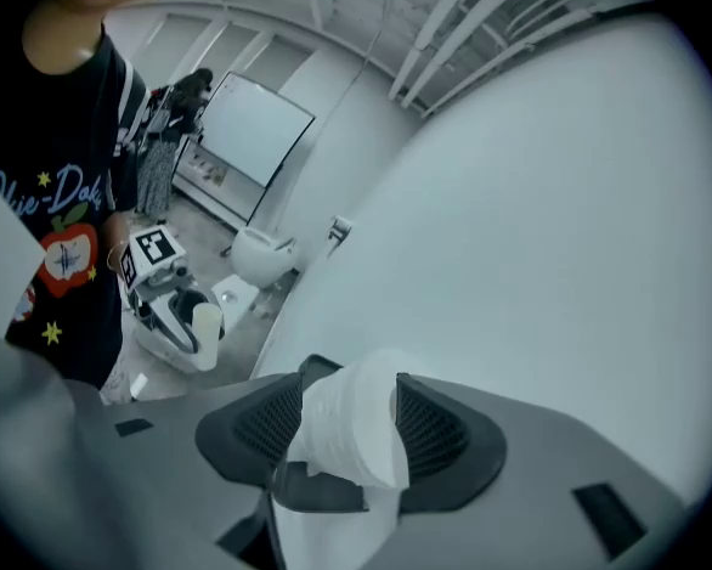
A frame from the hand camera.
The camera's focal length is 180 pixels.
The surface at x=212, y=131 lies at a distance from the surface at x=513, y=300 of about 2.603 m.
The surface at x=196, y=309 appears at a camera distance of 0.195 m.
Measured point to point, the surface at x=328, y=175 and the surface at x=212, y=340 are 2.121 m apart.
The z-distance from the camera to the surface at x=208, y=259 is 1.402 m.
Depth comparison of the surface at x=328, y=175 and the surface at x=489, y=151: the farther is the surface at x=328, y=175.
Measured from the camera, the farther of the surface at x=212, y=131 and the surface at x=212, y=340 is the surface at x=212, y=131.
